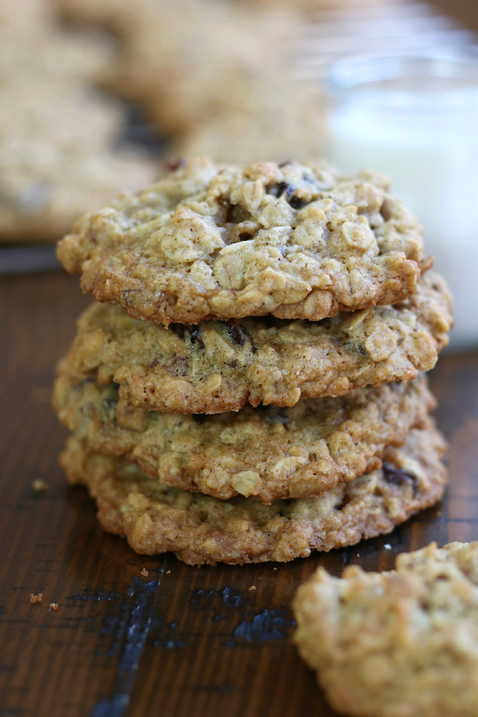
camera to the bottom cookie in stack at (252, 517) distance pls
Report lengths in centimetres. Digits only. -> 25
